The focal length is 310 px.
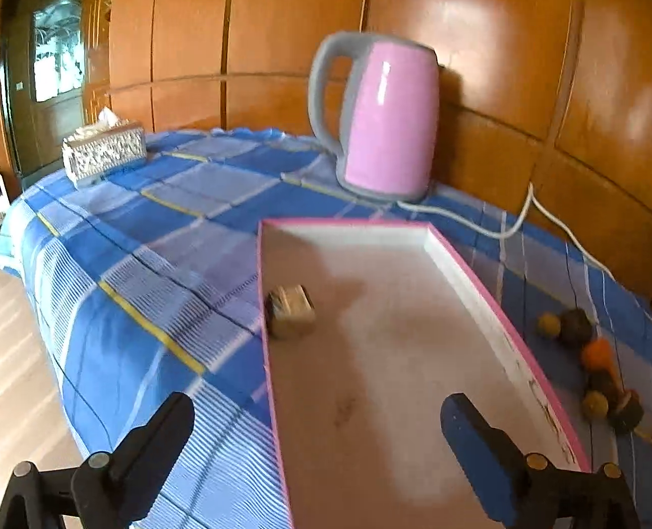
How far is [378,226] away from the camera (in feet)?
1.059

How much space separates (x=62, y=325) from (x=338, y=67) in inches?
24.95

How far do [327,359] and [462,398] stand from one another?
4.66 inches

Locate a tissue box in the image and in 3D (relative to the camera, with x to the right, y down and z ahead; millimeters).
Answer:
[104, 152], at (-415, -230, 453)

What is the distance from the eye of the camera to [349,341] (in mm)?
221

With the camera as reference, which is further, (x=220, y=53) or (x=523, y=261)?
(x=220, y=53)

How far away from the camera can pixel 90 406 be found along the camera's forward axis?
197mm

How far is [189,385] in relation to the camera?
17.9cm

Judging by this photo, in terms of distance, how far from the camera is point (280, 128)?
70.4 centimetres

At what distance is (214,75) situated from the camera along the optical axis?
69.7cm

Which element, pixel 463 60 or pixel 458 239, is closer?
pixel 458 239

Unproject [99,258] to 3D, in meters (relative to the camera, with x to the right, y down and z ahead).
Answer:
(-0.249, -0.015, 0.276)

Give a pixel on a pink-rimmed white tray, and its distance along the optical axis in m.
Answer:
(481,291), 0.251 m

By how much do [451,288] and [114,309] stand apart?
1.030 ft

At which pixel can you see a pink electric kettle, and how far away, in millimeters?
[385, 120], 376 millimeters

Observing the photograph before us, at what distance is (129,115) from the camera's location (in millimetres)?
950

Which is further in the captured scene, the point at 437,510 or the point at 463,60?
the point at 463,60

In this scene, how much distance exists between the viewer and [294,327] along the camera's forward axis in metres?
0.208

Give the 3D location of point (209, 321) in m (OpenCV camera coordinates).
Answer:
(-0.089, 0.042, 0.222)

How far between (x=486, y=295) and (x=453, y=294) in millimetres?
38
